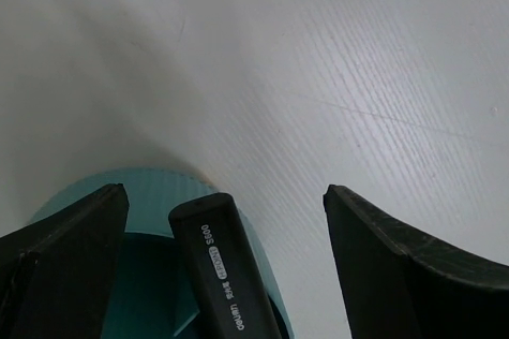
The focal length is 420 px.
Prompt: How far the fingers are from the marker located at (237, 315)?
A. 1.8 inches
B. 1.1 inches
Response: A

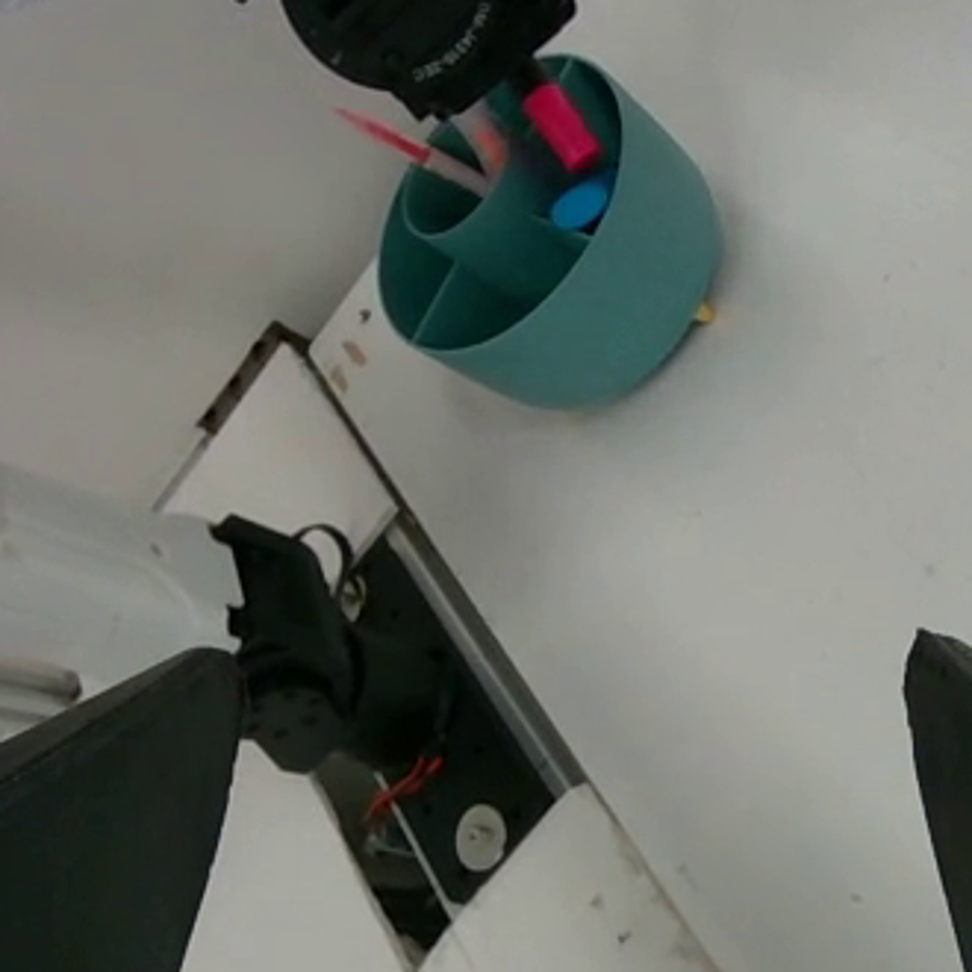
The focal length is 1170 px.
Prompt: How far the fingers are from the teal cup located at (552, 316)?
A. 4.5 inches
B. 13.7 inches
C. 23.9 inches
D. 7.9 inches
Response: B

